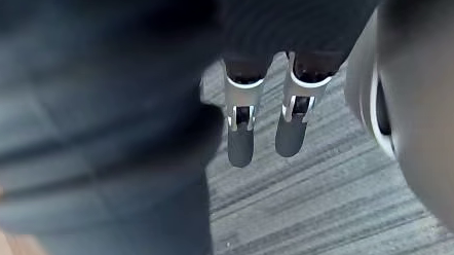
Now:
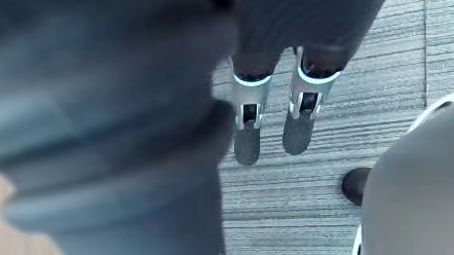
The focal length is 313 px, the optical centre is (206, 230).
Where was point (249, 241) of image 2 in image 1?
[265, 212]
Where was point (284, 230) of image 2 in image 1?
[294, 189]
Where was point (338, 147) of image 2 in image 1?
hidden
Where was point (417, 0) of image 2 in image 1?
out of view
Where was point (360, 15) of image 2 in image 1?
on the gripper
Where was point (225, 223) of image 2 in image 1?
[236, 206]
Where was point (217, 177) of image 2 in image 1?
on the gripper
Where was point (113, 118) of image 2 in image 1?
on the gripper
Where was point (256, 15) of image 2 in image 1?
on the gripper
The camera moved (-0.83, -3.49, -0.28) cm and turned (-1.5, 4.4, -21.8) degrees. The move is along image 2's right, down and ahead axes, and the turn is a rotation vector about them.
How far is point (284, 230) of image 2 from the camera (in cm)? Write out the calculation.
Same point in image 1: (294, 189)
Lens distortion: small
With the camera's turn undone = (294, 189) rotated by (1.5, -4.4, 21.8) degrees = (280, 212)
Shift in y = 212 − 230 = -18 px
Pixels from centre = 212 − 230 = -18 px
Depth = (focal length × move down − pixels from centre × move ahead) ÷ shift = (313 × (-3.49) − (-18) × (-0.28)) ÷ (-18) = (-1092.37 − 5.04) ÷ (-18) = -1097.41 ÷ (-18) = 61.0 cm
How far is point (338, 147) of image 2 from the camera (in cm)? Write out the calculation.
Same point in image 1: hidden, so can't triangulate
Depth ≈ 56.4 cm
